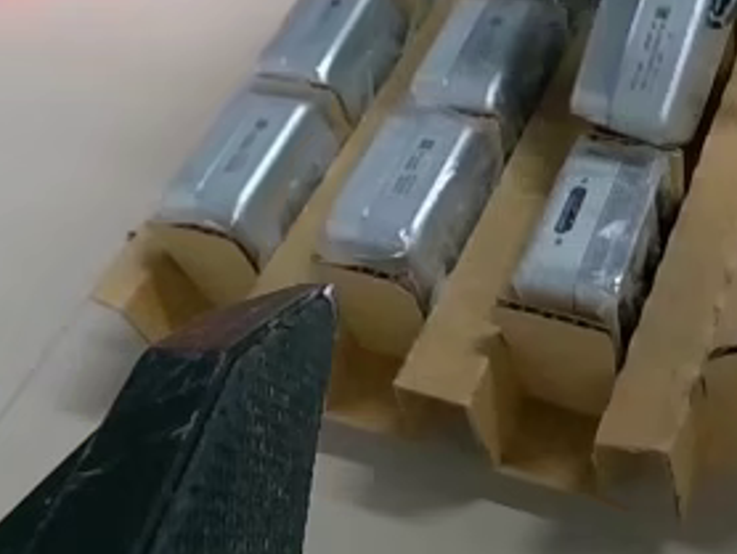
Question: Tell me if the spot at [139, 544] is beyond 2.8 centimetres from the camera.
Answer: Yes.

Question: Tell me if the spot at [589, 237] is beyond 50 centimetres from the camera.
Answer: No.

Question: Tell me if the spot at [420, 173] is beyond 33 centimetres from the camera.
Answer: No.

Question: Tell me if the spot at [396, 14] is beyond 20 centimetres from the camera.
Answer: Yes.

Question: Tell me if the spot at [701, 168] is beyond 50 centimetres from the camera.
Answer: No.

Question: Tell me if the spot at [332, 165] is beyond 43 centimetres from the camera.
Answer: No.

Question: How far back from the lens is the spot at [330, 324]? [centimeters]
Answer: 10.8

